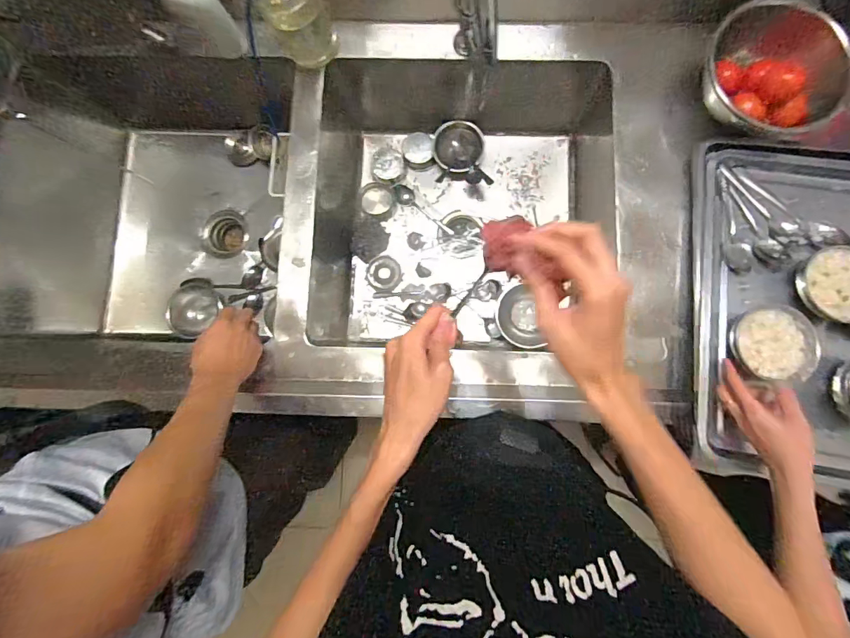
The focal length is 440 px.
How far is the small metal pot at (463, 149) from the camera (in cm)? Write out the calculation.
Endpoints: (467, 121), (467, 183)
Physical span ≈ 13.9 cm
Apparent span = 183 − 121 = 62 px
Distance from the camera = focal length × physical span / apparent span = 440 × 13.9 / 62 = 98.6 cm
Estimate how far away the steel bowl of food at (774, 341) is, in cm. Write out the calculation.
Endpoints: (729, 344), (820, 345)
Physical span ≈ 13.0 cm
Apparent span = √((820 − 729)² + (345 − 344)²) = 91 px
Distance from the camera = focal length × physical span / apparent span = 440 × 13.0 / 91 = 62.9 cm
